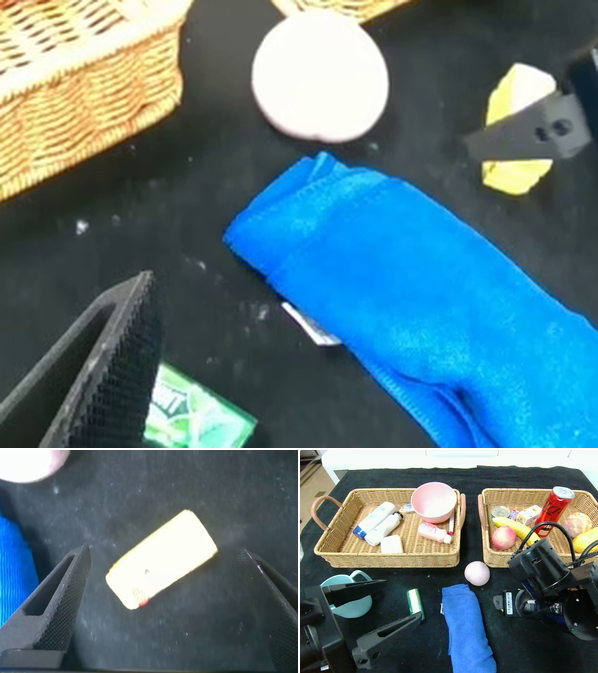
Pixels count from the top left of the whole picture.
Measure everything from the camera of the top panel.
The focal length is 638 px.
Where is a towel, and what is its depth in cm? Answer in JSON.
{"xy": [447, 338], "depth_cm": 26.2}
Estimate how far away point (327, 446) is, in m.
0.283
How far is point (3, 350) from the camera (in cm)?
26.3
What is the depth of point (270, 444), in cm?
27.7
